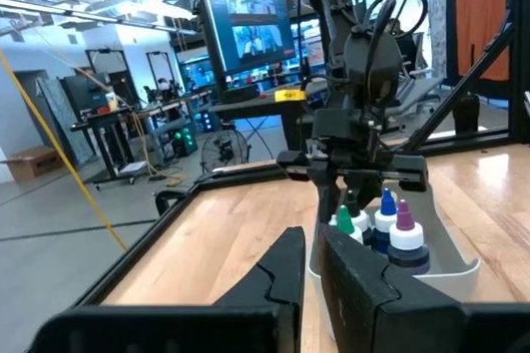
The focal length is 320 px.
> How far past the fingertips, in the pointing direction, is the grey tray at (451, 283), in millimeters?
About 109 mm.
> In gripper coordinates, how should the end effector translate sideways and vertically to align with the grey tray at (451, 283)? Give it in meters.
Right 0.124 m, then down 0.107 m.
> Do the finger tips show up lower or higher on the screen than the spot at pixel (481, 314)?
Higher.
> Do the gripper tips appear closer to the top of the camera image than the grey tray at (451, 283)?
Yes.
